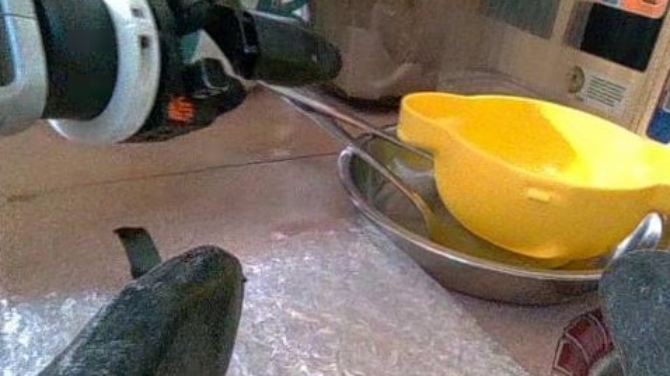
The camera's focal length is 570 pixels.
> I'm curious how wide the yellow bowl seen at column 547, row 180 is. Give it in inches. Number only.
4.7
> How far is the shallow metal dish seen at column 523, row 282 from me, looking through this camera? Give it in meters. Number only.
0.229
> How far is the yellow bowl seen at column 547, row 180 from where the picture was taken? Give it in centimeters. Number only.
23.0
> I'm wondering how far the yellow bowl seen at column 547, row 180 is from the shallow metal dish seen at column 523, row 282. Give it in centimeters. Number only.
4.3
